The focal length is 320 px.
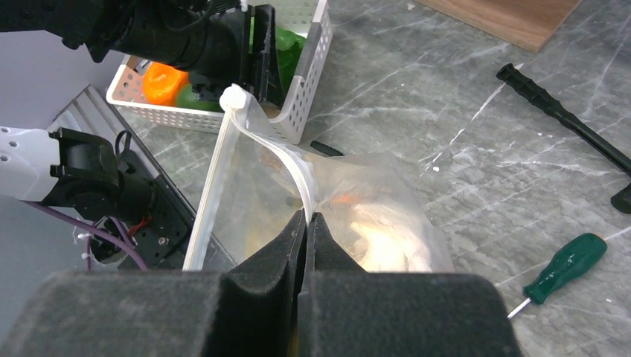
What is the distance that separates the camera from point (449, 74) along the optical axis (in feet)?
1.385

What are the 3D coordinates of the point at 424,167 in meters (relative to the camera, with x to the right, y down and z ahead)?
(0.125, -0.011, 0.390)

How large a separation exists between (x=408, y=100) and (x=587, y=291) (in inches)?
11.07

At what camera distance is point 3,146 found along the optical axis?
30.2 cm

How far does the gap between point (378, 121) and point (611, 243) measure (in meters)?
0.276

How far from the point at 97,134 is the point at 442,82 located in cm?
57.0

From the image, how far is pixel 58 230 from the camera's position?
510 millimetres

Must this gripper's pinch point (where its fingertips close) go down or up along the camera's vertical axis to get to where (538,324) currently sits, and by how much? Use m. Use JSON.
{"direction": "down", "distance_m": 0.124}

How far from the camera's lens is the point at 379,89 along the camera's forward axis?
442 mm

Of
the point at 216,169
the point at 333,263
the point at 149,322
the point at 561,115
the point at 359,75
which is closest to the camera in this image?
the point at 149,322

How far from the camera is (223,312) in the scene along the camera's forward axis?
3.4 cm

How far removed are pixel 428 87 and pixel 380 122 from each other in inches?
3.09

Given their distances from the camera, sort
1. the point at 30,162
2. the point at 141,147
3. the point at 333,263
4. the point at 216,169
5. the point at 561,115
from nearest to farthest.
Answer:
the point at 333,263 → the point at 216,169 → the point at 30,162 → the point at 561,115 → the point at 141,147

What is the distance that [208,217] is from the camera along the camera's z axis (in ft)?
0.706

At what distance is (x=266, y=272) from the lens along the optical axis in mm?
79

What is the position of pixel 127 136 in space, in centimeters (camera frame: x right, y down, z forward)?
(-32.2, -6.7, 53.3)

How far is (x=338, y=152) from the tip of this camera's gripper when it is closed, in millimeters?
276

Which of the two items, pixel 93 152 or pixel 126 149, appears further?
pixel 126 149

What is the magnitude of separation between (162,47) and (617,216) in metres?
0.455

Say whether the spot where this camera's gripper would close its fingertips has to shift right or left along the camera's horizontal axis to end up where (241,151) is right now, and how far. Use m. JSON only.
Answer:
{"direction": "left", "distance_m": 0.047}

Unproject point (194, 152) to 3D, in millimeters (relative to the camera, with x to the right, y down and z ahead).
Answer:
(-193, -37, 491)

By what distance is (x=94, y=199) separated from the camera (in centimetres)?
36.8

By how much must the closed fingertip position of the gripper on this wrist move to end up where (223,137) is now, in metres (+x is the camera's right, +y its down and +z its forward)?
(-0.055, -0.043, 0.051)

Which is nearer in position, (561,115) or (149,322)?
(149,322)

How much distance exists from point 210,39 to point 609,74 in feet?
1.444

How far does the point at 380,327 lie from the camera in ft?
0.098
